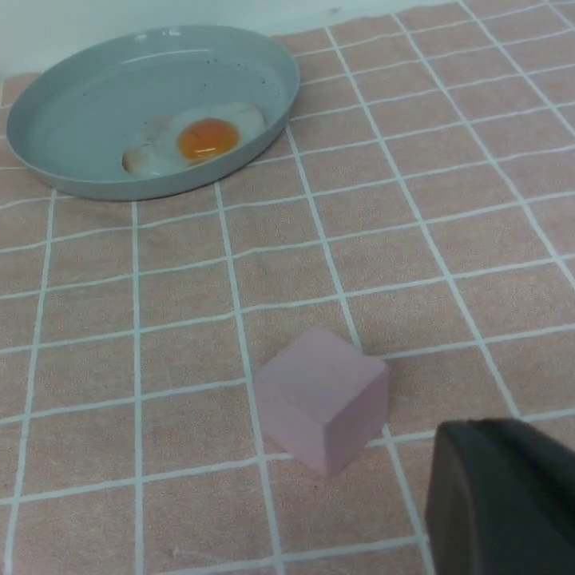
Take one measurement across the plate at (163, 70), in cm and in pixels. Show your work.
Real span ≈ 18.6 cm
Endpoints: (11, 146), (298, 81)
Span in pixels = √((298 - 11)² + (146 - 81)²) = 294 px
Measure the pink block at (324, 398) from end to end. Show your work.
Real span ≈ 4.9 cm
Endpoints: (272, 359), (374, 436)
Span in pixels = √((374 - 272)² + (436 - 359)²) = 128 px
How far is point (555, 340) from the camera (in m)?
0.292
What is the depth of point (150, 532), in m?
0.262
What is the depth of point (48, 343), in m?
0.341
